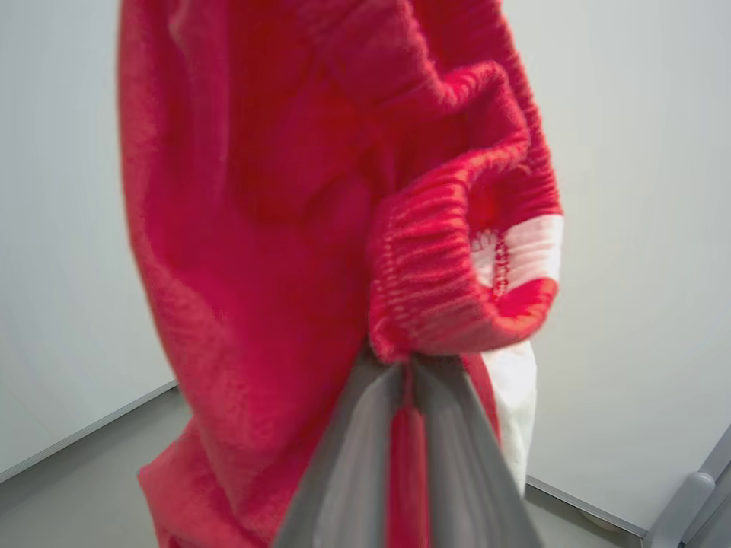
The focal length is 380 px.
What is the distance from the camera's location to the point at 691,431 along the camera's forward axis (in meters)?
0.53

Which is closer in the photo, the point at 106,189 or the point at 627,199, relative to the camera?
the point at 627,199

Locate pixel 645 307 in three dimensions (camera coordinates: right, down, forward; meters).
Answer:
(0.428, 0.050, 0.533)

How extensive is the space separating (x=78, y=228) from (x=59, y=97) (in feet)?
0.57

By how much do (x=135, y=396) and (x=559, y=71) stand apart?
0.91 meters

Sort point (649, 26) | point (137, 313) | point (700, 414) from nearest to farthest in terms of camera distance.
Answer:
point (649, 26), point (700, 414), point (137, 313)

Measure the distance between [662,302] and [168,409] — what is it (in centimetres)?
101.7

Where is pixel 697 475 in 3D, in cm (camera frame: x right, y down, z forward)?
(53.8, 32.5, 52.6)

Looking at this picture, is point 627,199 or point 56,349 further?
point 56,349

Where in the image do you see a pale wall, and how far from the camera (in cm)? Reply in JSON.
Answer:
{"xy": [668, 153], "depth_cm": 47.5}

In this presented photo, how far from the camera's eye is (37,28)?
47.0 centimetres

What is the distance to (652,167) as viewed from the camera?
489 mm

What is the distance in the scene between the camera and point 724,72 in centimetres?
42.5

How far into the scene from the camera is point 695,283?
0.49m

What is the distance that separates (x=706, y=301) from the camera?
49.1cm

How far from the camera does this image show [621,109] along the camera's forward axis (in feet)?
1.61

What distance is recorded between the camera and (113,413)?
0.71 meters

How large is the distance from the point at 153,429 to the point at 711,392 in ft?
3.46

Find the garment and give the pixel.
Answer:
(250, 229)
